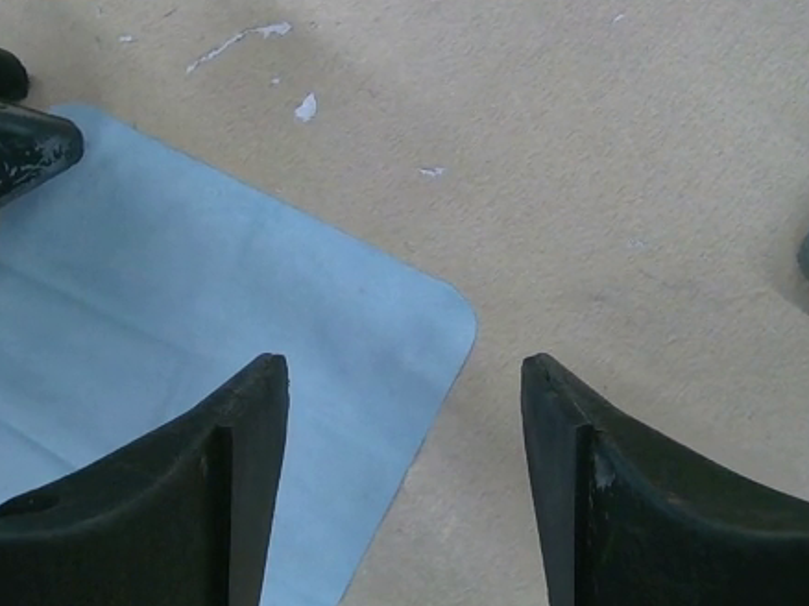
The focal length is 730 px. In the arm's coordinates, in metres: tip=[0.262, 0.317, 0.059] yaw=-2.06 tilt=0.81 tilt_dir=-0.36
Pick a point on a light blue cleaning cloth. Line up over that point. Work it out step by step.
Light blue cleaning cloth: at (144, 274)
Going straight down, the gripper lands at: (428, 335)
Gap right in the picture ≈ -0.080 m
Gap up in the picture ≈ 0.016 m
Picture right, in the arm's axes = (cos(yaw), sin(yaw)) = (cos(-2.06), sin(-2.06)) = (-0.470, -0.883)
Picture up, in the arm's axes = (-sin(yaw), cos(yaw)) = (0.883, -0.470)
Move = gap right * picture right + gap up * picture up = -0.080 * (-0.470, -0.883) + 0.016 * (0.883, -0.470) = (0.052, 0.063) m
Goal = tip + move = (0.262, 0.317) + (0.052, 0.063) = (0.314, 0.380) m
Distance to move = sqrt(0.052^2 + 0.063^2) = 0.082 m
Lined up already (within 0.02 m)? 0.082 >= 0.02, so no
